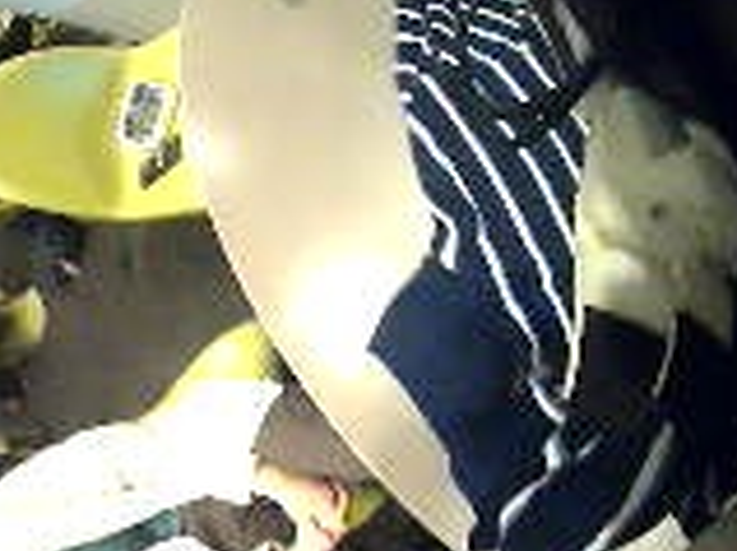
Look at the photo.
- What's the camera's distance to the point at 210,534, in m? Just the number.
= 0.482
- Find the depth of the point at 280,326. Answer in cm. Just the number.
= 30.5
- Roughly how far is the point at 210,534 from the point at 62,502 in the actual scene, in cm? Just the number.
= 30.2
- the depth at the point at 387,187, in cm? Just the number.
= 28.8
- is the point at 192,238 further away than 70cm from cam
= Yes.
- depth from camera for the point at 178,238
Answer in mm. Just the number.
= 1398
